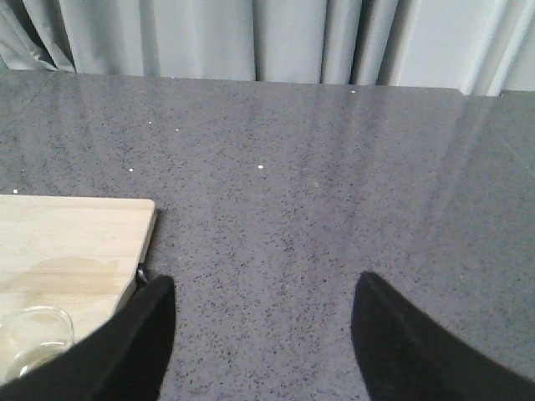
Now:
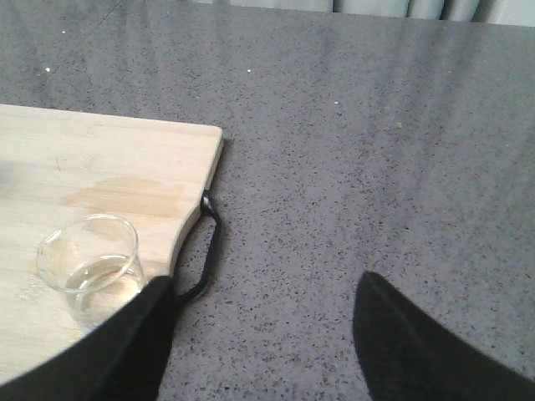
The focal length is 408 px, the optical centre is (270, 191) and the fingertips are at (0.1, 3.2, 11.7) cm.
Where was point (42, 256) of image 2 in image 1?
out of view
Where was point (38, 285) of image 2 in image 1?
out of view
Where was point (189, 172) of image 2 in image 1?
[124, 247]
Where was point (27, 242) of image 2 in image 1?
out of view
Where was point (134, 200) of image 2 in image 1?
[70, 279]
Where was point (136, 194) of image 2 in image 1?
[72, 273]
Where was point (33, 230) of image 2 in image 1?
out of view
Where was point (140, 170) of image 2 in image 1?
[75, 250]
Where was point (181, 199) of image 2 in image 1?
[117, 274]
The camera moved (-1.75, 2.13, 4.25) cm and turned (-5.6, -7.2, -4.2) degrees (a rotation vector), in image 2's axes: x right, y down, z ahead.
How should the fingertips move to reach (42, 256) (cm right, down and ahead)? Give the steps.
Match in image 1: out of view, so can't triangulate
Estimated depth ~ 21.4 cm
Right of the camera ~ -11.8 cm
Down from the camera ~ 3.4 cm
From the fingertips = (right, down, depth) - fingertips = (-11.8, 3.4, 21.4) - (0.1, 3.2, 11.7) = (-11.9, 0.2, 9.7) cm
Between the fingers? no
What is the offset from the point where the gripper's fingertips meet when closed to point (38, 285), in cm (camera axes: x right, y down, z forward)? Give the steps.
Match in image 1: out of view, so can't triangulate
Estimated depth ~ 26.4 cm
Right of the camera ~ -14.8 cm
Down from the camera ~ 6.0 cm
From the fingertips = (right, down, depth) - fingertips = (-14.8, 6.0, 26.4) - (0.1, 3.2, 11.7) = (-14.9, 2.8, 14.7) cm
Between the fingers? no
